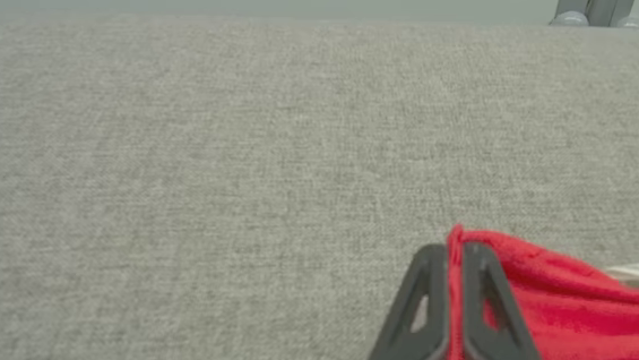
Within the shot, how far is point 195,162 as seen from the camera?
0.163m

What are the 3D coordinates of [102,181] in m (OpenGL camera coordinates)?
(-0.055, -0.001, -0.159)

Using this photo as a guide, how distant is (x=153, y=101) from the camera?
18.8cm

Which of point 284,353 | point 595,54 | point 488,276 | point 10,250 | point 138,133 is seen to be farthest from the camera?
point 595,54

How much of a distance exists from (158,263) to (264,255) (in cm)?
2.4

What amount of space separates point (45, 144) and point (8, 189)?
0.019 m

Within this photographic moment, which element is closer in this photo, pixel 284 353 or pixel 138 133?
pixel 284 353

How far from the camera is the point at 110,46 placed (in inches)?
8.63

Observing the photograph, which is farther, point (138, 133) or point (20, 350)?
point (138, 133)

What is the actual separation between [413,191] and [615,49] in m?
0.119

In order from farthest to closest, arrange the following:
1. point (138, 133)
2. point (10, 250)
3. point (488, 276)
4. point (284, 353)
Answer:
point (138, 133), point (10, 250), point (284, 353), point (488, 276)

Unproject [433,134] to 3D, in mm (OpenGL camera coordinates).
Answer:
(35, 14, -165)

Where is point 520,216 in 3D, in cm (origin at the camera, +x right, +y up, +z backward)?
(5.2, -0.9, -13.5)

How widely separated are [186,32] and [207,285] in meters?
0.127

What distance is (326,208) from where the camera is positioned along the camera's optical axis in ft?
0.474

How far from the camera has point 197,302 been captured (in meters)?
0.126

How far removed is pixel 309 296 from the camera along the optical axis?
12.4cm

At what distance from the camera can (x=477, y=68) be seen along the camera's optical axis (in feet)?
0.635

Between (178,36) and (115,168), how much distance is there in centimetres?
7.8

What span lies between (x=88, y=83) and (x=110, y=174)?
0.171ft

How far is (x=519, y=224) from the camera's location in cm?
13.4

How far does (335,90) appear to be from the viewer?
187 millimetres

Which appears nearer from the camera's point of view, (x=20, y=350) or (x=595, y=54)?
(x=20, y=350)
